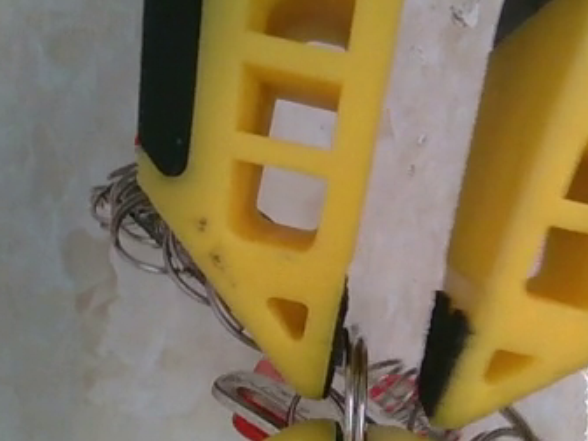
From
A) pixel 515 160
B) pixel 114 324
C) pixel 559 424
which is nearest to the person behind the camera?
pixel 515 160

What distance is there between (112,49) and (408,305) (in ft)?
0.612

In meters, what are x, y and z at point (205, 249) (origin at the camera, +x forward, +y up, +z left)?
(0.080, -0.003, 0.010)

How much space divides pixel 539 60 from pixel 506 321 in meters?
0.030

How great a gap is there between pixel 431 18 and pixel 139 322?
0.654 ft

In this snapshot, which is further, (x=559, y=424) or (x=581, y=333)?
(x=559, y=424)

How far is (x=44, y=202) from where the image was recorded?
33.9 centimetres

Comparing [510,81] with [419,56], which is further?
[419,56]

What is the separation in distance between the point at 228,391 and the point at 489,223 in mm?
260

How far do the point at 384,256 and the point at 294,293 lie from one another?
0.241 metres

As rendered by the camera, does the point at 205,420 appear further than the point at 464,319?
Yes

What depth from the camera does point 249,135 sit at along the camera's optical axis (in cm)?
7.5

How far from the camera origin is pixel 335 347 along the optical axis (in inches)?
3.39

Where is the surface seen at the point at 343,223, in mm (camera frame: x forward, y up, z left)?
(77, 0, -6)

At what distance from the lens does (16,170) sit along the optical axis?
34.1cm

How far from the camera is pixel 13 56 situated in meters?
0.343

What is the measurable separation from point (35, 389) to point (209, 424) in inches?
3.32

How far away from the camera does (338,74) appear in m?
0.070

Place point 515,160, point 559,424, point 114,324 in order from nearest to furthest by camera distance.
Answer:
point 515,160, point 559,424, point 114,324

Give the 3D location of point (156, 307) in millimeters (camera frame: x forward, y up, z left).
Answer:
(331, -41, 64)

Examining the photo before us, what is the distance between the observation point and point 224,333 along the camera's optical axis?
326 millimetres

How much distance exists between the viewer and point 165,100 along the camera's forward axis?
7.4 cm

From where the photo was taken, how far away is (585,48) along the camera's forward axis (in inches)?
2.54
